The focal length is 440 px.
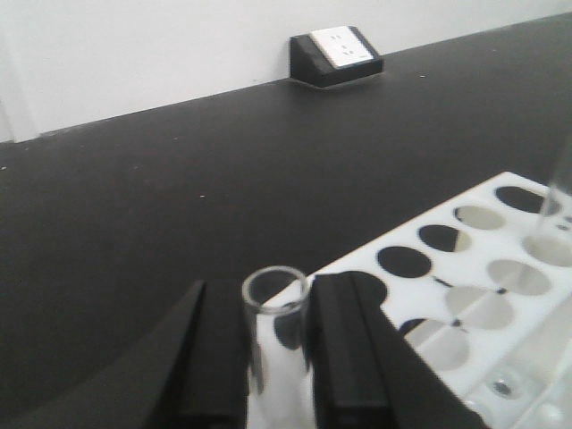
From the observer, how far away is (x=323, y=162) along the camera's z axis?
1.629 feet

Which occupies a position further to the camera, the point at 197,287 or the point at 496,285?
the point at 496,285

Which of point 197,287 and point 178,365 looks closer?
point 178,365

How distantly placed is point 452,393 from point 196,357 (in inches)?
1.78

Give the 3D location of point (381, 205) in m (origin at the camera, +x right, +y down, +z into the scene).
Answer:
(0.098, 0.008, 0.416)

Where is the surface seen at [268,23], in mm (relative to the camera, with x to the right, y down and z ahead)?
(-15, -285, 726)

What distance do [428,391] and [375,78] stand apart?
762 millimetres

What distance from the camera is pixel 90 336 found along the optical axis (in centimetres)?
28.5

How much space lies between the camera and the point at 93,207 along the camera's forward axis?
423mm

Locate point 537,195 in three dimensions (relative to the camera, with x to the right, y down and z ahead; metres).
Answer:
(0.146, -0.001, 0.250)

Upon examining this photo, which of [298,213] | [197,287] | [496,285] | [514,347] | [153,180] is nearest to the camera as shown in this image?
[197,287]

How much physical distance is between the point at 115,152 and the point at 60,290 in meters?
0.244

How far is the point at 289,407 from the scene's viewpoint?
110mm

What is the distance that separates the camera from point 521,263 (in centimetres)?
19.4

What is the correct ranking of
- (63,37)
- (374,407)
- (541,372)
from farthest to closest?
1. (63,37)
2. (541,372)
3. (374,407)

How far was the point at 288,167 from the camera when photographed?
48.7 centimetres

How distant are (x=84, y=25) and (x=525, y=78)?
2.273ft

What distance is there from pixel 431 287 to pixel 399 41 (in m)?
0.856

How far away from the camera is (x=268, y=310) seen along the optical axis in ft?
0.328

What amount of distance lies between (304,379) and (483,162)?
0.448m

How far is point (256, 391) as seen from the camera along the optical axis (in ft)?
0.367

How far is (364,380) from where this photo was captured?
0.074 meters

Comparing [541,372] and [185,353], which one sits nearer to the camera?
[185,353]
